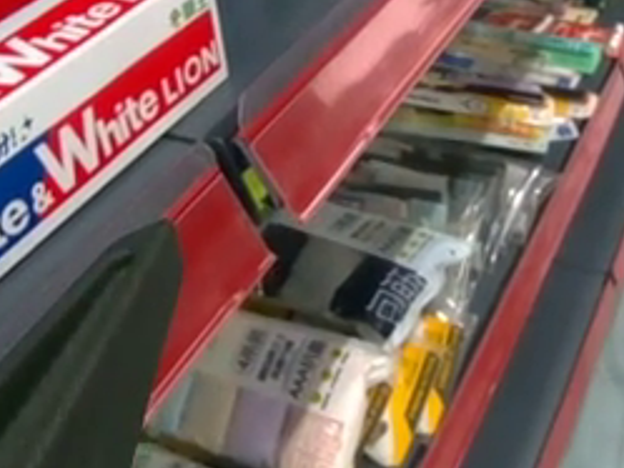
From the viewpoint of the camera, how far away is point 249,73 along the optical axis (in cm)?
32.3

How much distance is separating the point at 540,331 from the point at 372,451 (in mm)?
632

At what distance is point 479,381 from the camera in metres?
0.739

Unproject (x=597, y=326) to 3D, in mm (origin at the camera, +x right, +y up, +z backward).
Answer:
(449, -145, -1241)

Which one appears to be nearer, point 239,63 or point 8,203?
point 8,203

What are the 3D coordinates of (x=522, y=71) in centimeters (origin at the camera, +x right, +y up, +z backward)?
(28.1, 21.5, -107.9)

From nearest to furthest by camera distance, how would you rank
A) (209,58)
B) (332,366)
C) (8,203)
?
(8,203), (209,58), (332,366)

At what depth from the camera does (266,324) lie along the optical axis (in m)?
0.692

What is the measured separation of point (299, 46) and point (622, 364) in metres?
1.155

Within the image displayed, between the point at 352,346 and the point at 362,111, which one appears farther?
the point at 352,346

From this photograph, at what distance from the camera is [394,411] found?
0.662 meters

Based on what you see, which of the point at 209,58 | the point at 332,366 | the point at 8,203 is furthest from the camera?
the point at 332,366

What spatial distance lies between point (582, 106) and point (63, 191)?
2.871 ft

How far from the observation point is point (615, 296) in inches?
51.82

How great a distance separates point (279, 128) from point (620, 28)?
0.974 metres

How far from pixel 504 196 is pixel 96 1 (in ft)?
2.133

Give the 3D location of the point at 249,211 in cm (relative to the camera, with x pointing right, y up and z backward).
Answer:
(-1.9, 0.7, -28.9)

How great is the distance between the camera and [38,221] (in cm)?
25.3

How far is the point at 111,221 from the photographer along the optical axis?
26.4 cm

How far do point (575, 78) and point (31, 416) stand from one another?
106.1cm

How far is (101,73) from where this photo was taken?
10.35 inches

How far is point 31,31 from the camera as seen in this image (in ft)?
0.865

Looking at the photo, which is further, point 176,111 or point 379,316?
point 379,316
